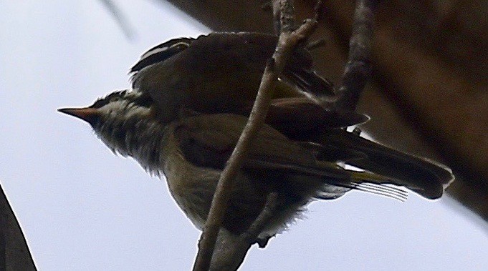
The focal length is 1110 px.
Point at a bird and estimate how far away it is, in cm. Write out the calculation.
Location: (216, 116)
Endpoints: (61, 110), (448, 184)
Size in pixels = sqrt((448 - 61)**2 + (184 - 110)**2) = 394 px
True size ~ 15.5 cm
Distance = focal length * true size / size in pixels = 1110 * 15.5 / 394 = 43.7 cm
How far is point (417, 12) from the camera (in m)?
0.374
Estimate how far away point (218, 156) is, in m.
0.435
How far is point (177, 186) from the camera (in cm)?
44.3
